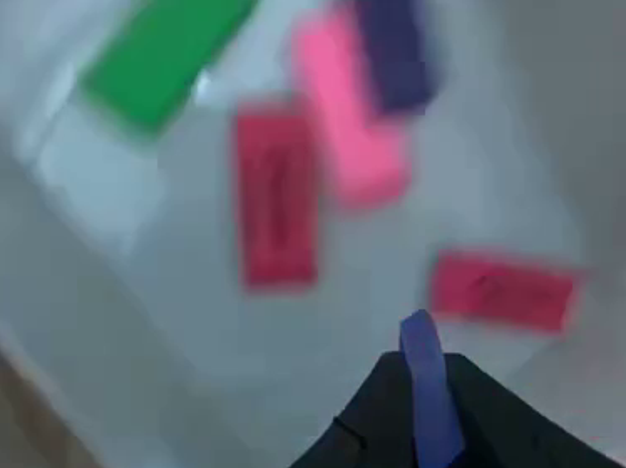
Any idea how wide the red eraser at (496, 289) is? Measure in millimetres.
20 mm
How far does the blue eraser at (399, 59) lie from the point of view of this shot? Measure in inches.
5.9 in
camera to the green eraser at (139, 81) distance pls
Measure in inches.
5.2 in
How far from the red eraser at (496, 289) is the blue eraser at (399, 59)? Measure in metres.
0.075 m
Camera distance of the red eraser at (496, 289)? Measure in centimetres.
17.1 cm
